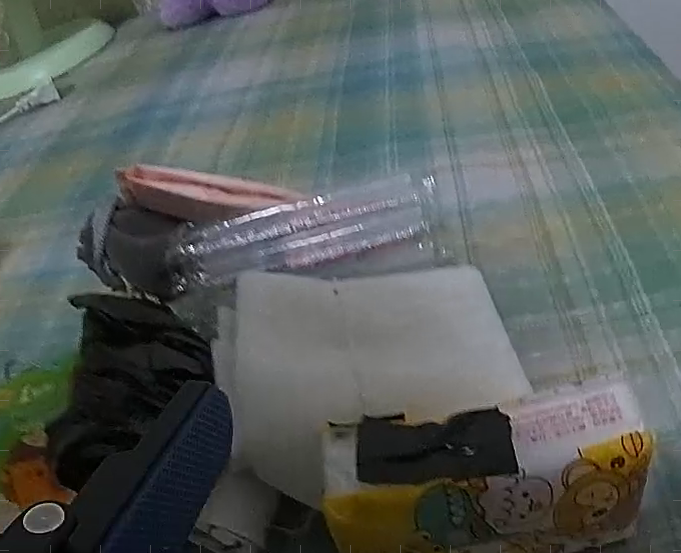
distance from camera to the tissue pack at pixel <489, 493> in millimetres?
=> 119
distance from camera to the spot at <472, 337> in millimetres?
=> 180
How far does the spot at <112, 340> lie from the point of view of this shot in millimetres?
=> 181
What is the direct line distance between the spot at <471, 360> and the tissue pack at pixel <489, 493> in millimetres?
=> 58
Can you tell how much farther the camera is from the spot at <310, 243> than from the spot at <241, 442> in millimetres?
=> 69
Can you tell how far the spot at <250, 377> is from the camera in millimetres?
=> 165
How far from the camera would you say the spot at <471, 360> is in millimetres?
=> 173
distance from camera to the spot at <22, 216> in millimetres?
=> 355
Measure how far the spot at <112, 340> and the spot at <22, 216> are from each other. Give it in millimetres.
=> 226
